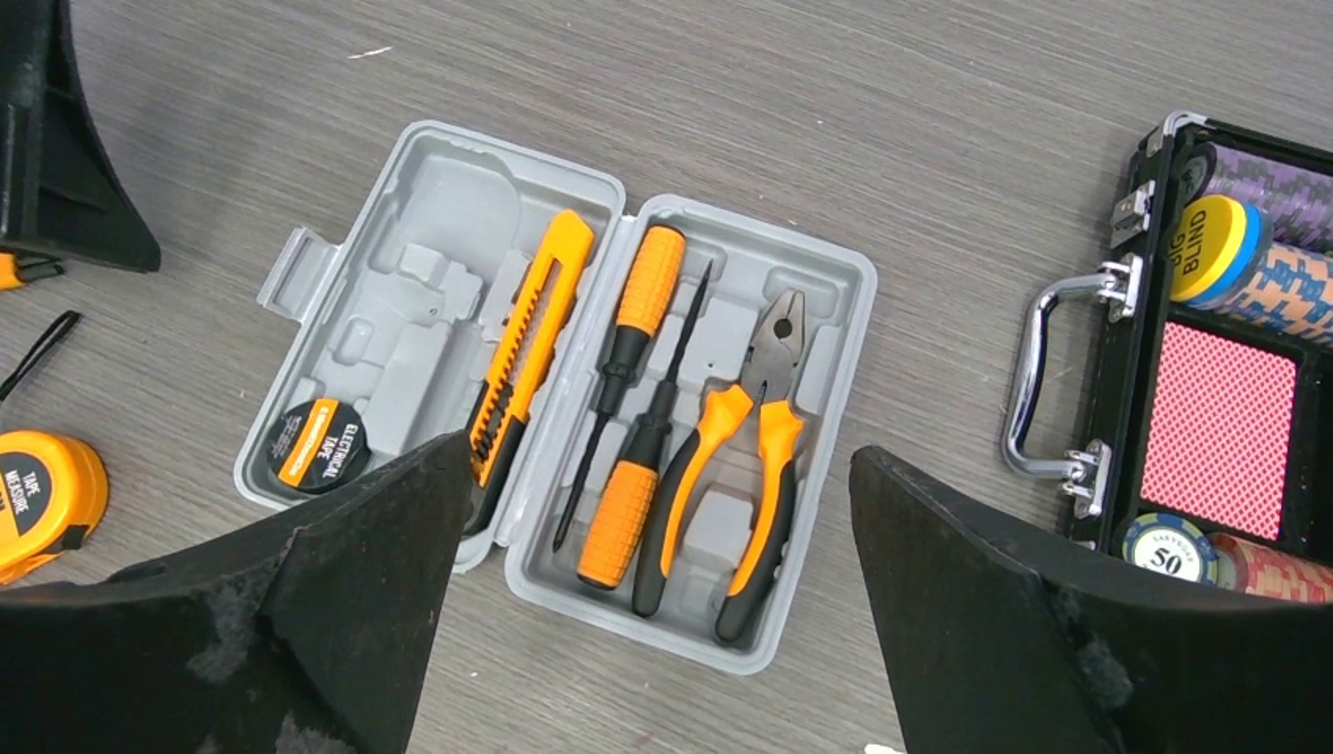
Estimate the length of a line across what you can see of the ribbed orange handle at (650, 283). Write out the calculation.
Actual span: about 5.1 cm
Opposite edges: (636, 327), (669, 229)
Span in pixels = sqrt((669 - 636)^2 + (327 - 229)^2) = 103 px
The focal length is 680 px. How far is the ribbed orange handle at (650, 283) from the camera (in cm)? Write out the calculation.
Distance from the camera = focal length * actual span / span in pixels = 680 * 5.1 / 103 = 33.7 cm
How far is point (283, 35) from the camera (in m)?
0.383
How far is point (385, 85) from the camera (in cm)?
37.6
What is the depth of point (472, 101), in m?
0.374
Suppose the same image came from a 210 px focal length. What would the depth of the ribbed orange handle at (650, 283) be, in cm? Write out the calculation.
Distance from the camera = focal length * actual span / span in pixels = 210 * 5.1 / 103 = 10.4 cm
